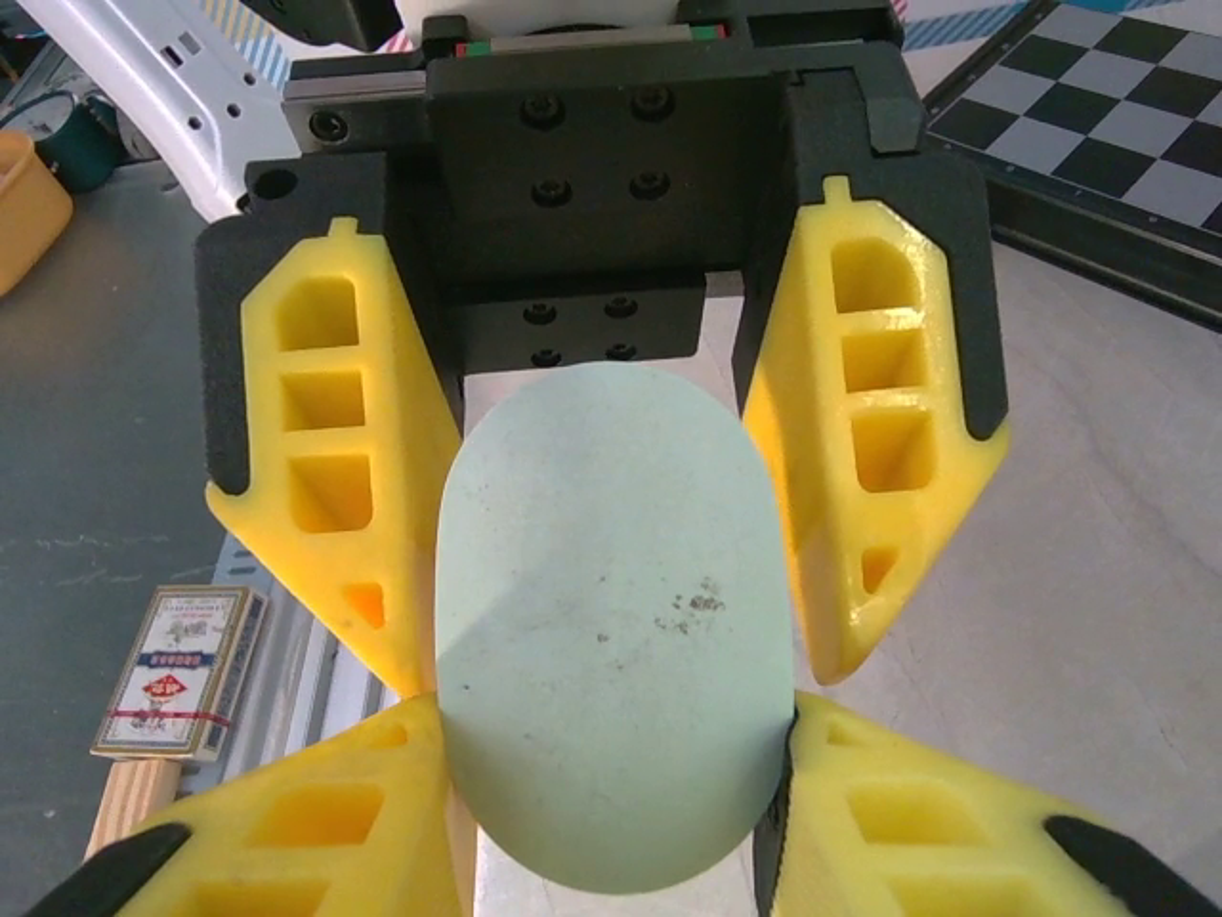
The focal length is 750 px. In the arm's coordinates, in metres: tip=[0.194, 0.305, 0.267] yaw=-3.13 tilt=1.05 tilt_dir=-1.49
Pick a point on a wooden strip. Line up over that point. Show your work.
Wooden strip: pixel (142, 788)
Going straight down, the gripper lands at: (614, 744)
Error right in the image ≈ -0.263 m
Error up in the image ≈ 0.045 m (as if seen from straight overhead; perspective puts the point's pixel below the landing spot)
Image right, in the arm's axes = (cos(yaw), sin(yaw)) = (cos(-3.13), sin(-3.13)) = (-1.000, -0.012)
Image up, in the arm's axes = (-sin(yaw), cos(yaw)) = (0.012, -1.000)
Move = error right × image right + error up × image up = -0.263 × (-1.000, -0.012) + 0.045 × (0.012, -1.000) = (0.264, -0.042) m
New position = tip + move = (0.194, 0.305) + (0.264, -0.042) = (0.458, 0.263) m
Length of the move = √(0.264² + (-0.042)²) = 0.267 m
Lined up before moving (within 0.02 m)? 0.267 ≥ 0.02, so no
